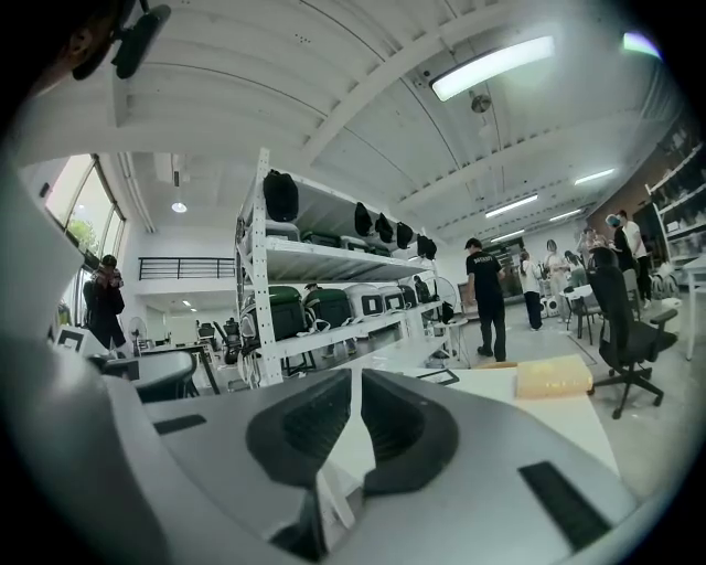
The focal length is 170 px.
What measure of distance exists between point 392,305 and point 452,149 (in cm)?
231.9

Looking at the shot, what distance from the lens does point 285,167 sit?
1520 millimetres

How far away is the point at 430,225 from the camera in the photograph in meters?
4.107

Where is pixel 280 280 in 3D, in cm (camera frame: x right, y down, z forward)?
(-60.4, -4.2, 126.9)

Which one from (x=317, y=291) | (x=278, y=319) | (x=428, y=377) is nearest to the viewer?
(x=428, y=377)

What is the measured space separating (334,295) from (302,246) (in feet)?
1.327

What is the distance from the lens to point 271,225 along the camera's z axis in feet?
2.791

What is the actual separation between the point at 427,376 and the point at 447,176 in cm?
303.2

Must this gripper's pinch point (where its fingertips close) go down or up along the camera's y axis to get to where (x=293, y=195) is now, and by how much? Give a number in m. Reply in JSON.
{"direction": "up", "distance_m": 0.462}

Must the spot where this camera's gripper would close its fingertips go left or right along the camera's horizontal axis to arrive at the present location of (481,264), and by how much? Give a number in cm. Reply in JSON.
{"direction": "right", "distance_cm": 173.2}

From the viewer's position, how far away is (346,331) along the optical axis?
805 millimetres

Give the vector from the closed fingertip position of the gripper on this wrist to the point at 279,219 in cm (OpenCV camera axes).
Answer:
(-34.2, -36.0, 58.7)

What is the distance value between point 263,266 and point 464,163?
3108 mm

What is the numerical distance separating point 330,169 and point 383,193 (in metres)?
1.152

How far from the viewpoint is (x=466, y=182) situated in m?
2.204

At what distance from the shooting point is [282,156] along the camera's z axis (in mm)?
1461

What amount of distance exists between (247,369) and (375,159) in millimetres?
2528

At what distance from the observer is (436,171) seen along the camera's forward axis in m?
2.210

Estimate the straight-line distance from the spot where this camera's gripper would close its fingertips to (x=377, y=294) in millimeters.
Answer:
1243

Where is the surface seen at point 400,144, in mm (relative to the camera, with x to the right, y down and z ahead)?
(558, -1770, 1668)

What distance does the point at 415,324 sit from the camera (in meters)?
2.332

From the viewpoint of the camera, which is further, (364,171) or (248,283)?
(364,171)

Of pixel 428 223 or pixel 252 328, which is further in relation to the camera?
pixel 428 223

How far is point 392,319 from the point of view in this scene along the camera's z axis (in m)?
1.094

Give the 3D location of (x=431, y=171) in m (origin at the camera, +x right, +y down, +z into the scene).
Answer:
(1.198, -1.814, 2.202)

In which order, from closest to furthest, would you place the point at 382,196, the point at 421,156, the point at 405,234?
the point at 405,234, the point at 421,156, the point at 382,196

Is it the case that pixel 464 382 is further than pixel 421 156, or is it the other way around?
pixel 421 156
